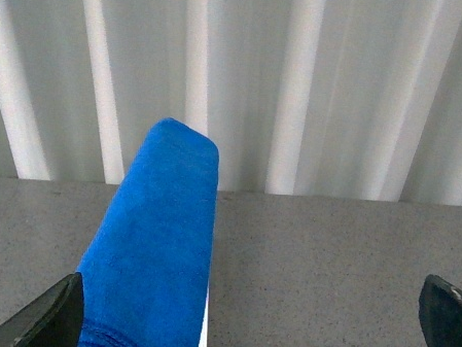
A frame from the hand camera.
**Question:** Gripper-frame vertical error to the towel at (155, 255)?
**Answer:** Go 11.8 cm down.

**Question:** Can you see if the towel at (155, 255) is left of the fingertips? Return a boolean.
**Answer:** true

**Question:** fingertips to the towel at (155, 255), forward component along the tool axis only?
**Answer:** About 17.1 cm, forward only.

